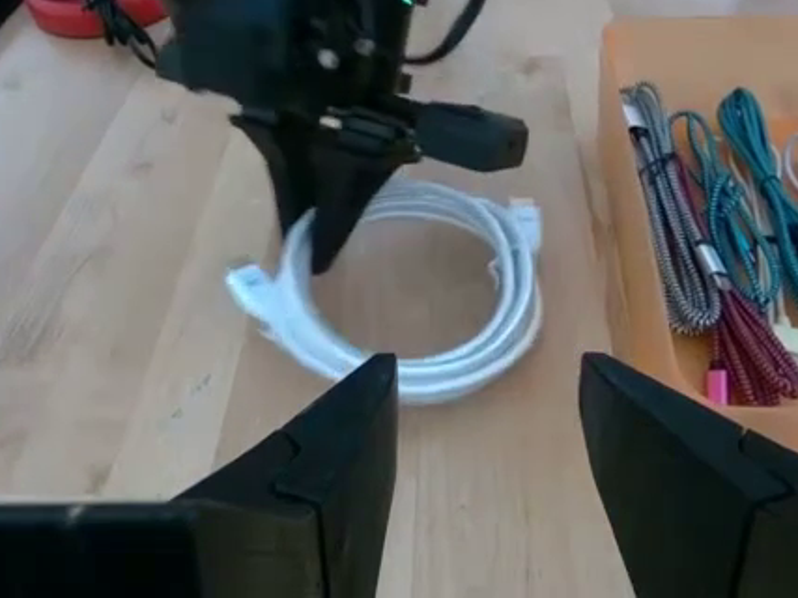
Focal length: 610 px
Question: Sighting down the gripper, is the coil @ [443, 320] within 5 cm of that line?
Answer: no

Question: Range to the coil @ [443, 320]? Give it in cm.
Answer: about 31.7 cm

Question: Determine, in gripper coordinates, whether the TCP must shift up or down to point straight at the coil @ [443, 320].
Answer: down

